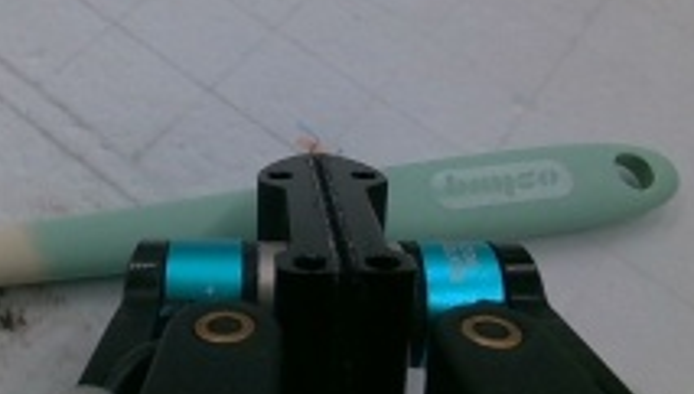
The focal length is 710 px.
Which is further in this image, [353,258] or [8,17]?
[8,17]

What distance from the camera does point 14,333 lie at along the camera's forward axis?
0.098 m

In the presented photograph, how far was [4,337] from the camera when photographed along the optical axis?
0.098m

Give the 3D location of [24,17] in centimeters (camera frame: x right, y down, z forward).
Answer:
(-6.1, -3.4, 12.6)

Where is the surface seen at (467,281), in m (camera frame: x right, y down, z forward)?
(0.013, 0.009, 0.082)

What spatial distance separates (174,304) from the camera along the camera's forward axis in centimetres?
7.9

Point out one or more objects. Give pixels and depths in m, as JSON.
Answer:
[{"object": "spatula", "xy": [96, 239], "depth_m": 0.104}]

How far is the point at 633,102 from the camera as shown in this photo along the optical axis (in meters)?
0.145

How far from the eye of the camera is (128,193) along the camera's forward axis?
0.371ft

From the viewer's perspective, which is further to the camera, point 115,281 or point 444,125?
point 444,125

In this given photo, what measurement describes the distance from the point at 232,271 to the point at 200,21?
2.79 inches

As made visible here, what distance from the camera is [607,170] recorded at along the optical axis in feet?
0.414

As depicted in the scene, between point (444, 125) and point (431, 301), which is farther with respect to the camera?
point (444, 125)

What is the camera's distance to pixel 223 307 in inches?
2.82

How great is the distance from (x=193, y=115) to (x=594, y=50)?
0.082 m

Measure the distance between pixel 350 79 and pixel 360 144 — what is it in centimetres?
1.5

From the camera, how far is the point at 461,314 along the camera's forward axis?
0.075 m

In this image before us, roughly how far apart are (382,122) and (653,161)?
1.83 inches
